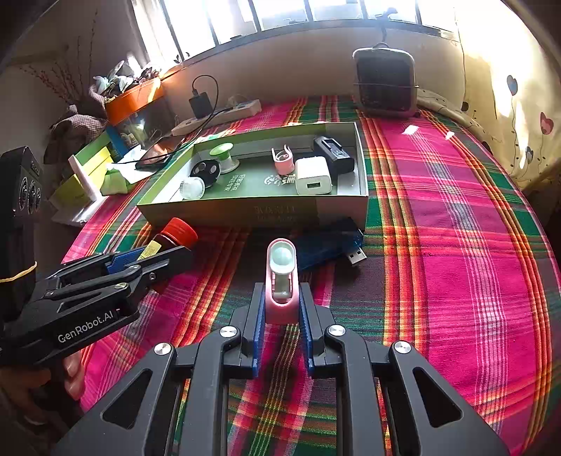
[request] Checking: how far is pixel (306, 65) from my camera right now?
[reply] The depth is 42.8 centimetres.
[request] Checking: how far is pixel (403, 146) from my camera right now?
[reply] The depth is 23.9 centimetres.
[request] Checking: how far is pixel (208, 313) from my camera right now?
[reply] The depth is 14.7 centimetres.
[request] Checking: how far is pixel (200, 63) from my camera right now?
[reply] The depth is 47.3 centimetres.
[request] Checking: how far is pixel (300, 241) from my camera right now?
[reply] The depth is 15.8 centimetres.
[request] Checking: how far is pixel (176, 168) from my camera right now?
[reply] The depth is 27.2 centimetres.
